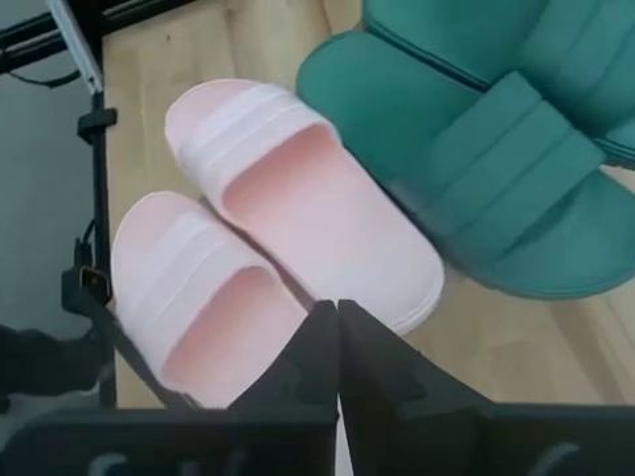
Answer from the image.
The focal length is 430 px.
<question>If this picture were projected onto a screen, which side would the teal slide at (476, 156) be on for the audience in front: left or right?</question>
<answer>right</answer>
<question>After rotating the image a quarter turn to the left, would the pink slide at (262, 154) sit below or above the teal slide at (476, 156)?</question>
<answer>below</answer>
